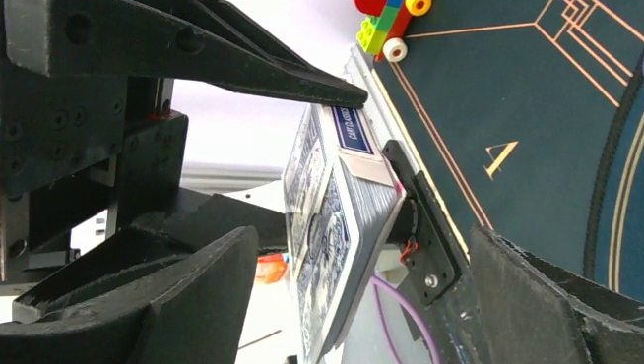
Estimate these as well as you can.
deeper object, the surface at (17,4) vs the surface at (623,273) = The surface at (623,273)
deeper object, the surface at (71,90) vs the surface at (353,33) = The surface at (353,33)
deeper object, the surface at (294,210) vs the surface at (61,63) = The surface at (294,210)
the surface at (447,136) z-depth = 44 cm
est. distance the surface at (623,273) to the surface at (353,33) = 49 cm
